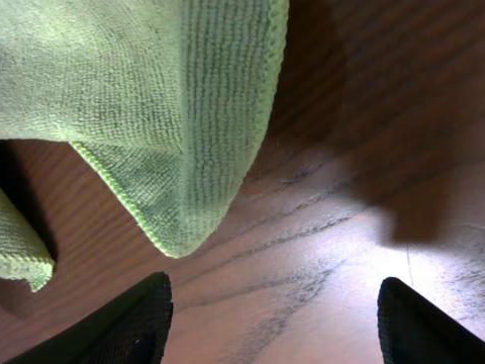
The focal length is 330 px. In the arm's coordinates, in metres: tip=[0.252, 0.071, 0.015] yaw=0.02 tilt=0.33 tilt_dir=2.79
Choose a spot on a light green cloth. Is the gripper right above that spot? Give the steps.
Light green cloth: at (136, 79)
Going straight down, the gripper lands at: (298, 252)
Error right in the picture ≈ -0.059 m
Error up in the picture ≈ 0.060 m
Picture right, in the arm's axes = (cos(yaw), sin(yaw)) = (cos(0.02), sin(0.02)) = (1.000, 0.020)
Picture up, in the arm's axes = (-sin(yaw), cos(yaw)) = (-0.020, 1.000)
Move = error right × picture right + error up × picture up = -0.059 × (1.000, 0.020) + 0.060 × (-0.020, 1.000) = (-0.060, 0.059) m
Target = tip + move = (0.252, 0.071) + (-0.060, 0.059) = (0.192, 0.130) m
Length of the move = √((-0.060)² + 0.059²) = 0.084 m
Lined up (within 0.02 m)? 0.084 ≥ 0.02, so no
